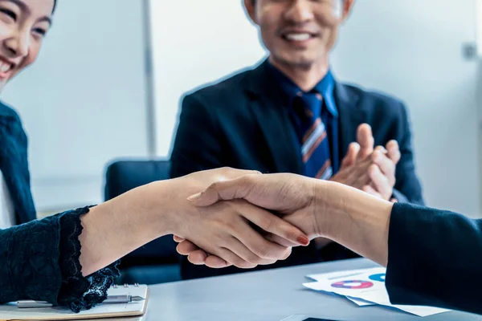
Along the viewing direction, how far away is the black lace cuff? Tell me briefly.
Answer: The depth of the black lace cuff is 103 centimetres.
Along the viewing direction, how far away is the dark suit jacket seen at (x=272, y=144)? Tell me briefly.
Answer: The depth of the dark suit jacket seen at (x=272, y=144) is 154 centimetres.
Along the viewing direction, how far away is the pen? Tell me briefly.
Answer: The depth of the pen is 103 centimetres.
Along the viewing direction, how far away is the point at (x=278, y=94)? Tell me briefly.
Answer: The depth of the point at (x=278, y=94) is 160 centimetres.
